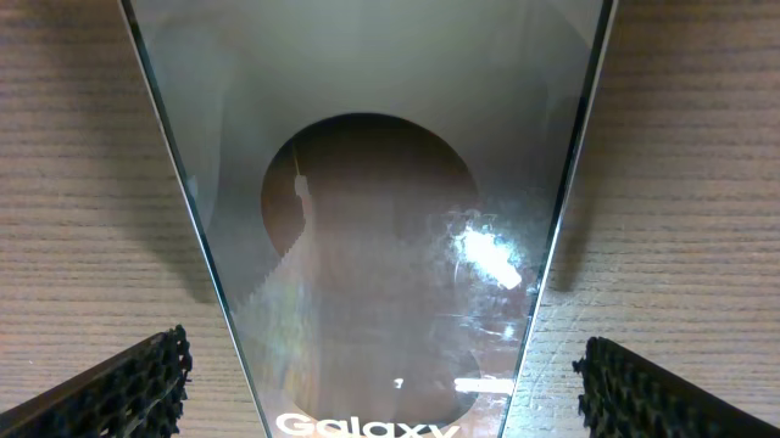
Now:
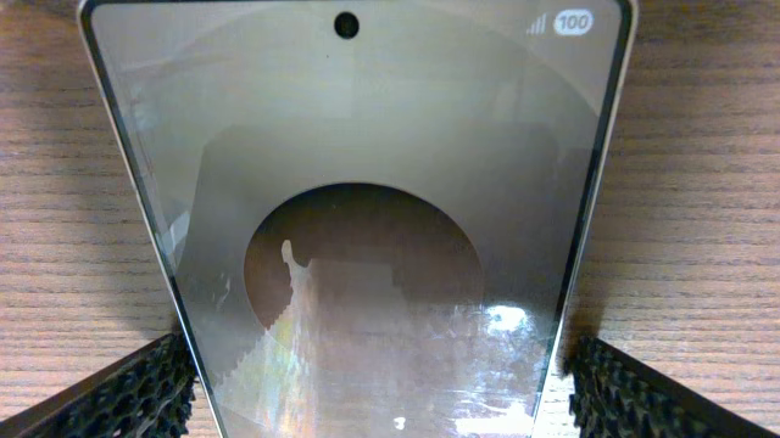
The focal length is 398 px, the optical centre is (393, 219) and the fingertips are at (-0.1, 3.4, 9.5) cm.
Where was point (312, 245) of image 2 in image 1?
[324, 176]
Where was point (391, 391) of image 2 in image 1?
[394, 316]
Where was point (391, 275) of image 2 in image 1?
[395, 205]
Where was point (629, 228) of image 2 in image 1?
[618, 164]
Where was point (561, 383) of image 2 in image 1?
[552, 312]
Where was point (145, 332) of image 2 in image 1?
[168, 264]
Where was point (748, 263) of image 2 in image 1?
[728, 198]
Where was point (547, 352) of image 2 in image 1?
[539, 278]
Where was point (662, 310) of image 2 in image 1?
[646, 244]
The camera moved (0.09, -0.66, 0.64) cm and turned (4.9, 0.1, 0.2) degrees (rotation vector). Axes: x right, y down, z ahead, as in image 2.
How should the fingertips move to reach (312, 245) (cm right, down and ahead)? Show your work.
In image 1: (324, 176)
Lens distortion: small
Without the rotation = (324, 176) rotated by (-4.9, -0.1, -0.2) degrees = (324, 210)
Disparity in y = 210 − 245 = -35 px
Pixels from centre = 210 − 219 = -9 px
Depth = (focal length × move down − pixels from centre × move ahead) ÷ disparity = (398 × (-0.66) − (-9) × 0.64) ÷ (-35) = (-262.68 − (-5.76)) ÷ (-35) = -256.92 ÷ (-35) = 7.3 cm
Right of the camera = (x − centre x) × depth ÷ focal length = (312 − 393) × 7.3 ÷ 398 = -1.5 cm
Down from the camera = (y − centre y) × depth ÷ focal length = (245 − 219) × 7.3 ÷ 398 = 0.5 cm
From the fingertips = (right, down, depth) − fingertips = (-1.5, 0.5, 7.3) − (-0.1, 3.4, 9.5) = (-1.4, -2.9, -2.2) cm
Would the fingertips close on that exact spot? no
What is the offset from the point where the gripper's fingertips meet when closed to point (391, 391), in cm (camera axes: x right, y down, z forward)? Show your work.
In image 1: (394, 316)
Lens distortion: small
Without the rotation = (394, 316) rotated by (-4.9, -0.1, -0.2) degrees = (394, 353)
Disparity in y = 353 − 391 = -38 px
Pixels from centre = 353 − 219 = 134 px
Depth = (focal length × move down − pixels from centre × move ahead) ÷ disparity = (398 × (-0.66) − 134 × 0.64) ÷ (-38) = (-262.68 − 85.76) ÷ (-38) = -348.44 ÷ (-38) = 9.2 cm
Right of the camera = (x − centre x) × depth ÷ focal length = (391 − 393) × 9.2 ÷ 398 = 0.0 cm
Down from the camera = (y − centre y) × depth ÷ focal length = (391 − 219) × 9.2 ÷ 398 = 4.0 cm
From the fingertips = (right, down, depth) − fingertips = (0.0, 4.0, 9.2) − (-0.1, 3.4, 9.5) = (0.1, 0.6, -0.3) cm
Would the fingertips close on that exact spot? yes
